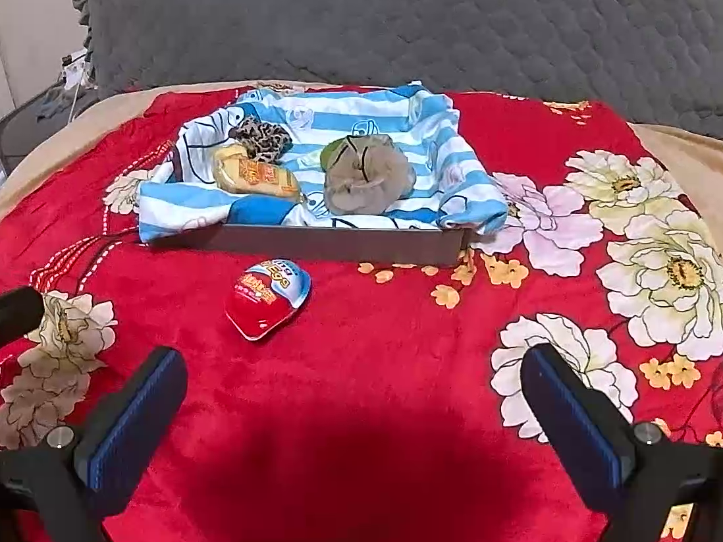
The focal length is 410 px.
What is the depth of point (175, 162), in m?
0.403
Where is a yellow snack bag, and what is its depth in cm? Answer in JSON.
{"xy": [255, 175], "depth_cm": 37.0}
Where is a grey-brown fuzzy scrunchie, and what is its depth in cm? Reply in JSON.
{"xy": [367, 175], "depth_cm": 37.8}
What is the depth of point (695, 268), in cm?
27.1
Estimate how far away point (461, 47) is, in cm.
65.6
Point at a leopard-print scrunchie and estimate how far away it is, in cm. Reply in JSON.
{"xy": [263, 135], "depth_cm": 47.0}
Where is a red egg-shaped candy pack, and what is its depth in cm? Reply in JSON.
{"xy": [267, 294], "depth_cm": 27.8}
